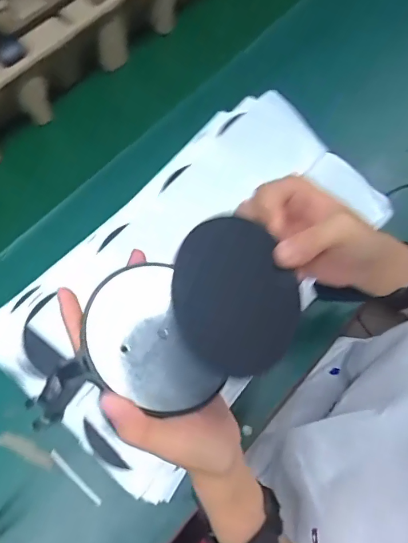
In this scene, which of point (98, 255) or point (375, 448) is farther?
point (98, 255)

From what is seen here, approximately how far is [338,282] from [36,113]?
1.473ft

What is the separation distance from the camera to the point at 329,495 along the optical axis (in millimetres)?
314

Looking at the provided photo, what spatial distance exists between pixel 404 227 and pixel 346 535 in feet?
1.172

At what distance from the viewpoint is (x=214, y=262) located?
0.251 metres

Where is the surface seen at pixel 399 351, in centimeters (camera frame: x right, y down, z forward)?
(15.6, 6.4, 35.4)

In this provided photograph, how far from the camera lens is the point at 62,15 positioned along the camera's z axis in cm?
51.4

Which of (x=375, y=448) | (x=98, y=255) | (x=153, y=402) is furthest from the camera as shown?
(x=98, y=255)

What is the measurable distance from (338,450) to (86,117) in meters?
0.586

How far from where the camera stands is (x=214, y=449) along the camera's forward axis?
26.9 cm

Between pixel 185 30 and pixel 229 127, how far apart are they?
261 millimetres

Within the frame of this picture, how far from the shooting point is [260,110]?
1.783 feet

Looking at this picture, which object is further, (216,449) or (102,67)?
(102,67)

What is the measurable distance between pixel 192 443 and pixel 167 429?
0.066 feet

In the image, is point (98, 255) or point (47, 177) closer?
point (98, 255)

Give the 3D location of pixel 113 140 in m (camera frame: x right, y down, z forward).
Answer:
(-0.149, -0.215, 0.726)

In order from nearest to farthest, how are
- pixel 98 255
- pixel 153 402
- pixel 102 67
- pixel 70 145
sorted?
pixel 153 402 < pixel 98 255 < pixel 102 67 < pixel 70 145

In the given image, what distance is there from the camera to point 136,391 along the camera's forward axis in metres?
0.259

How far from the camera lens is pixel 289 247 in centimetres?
27.9

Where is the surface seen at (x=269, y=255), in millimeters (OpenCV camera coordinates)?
(40, -10, 268)

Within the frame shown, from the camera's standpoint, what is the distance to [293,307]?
0.273m

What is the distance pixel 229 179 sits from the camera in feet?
1.813

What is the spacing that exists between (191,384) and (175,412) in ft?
0.063
